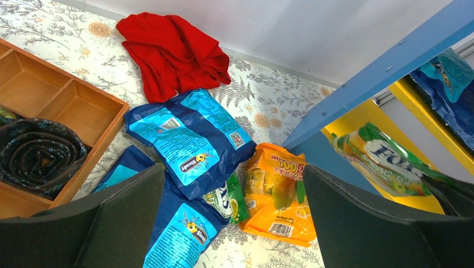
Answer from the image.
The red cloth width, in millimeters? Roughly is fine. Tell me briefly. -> In reality, the red cloth is 160 millimetres wide.
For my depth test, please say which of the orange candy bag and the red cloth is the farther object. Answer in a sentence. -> As for the orange candy bag and the red cloth, the farther away is the red cloth.
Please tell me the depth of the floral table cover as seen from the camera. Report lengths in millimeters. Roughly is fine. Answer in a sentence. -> In camera coordinates, the floral table cover has a depth of 444 millimetres.
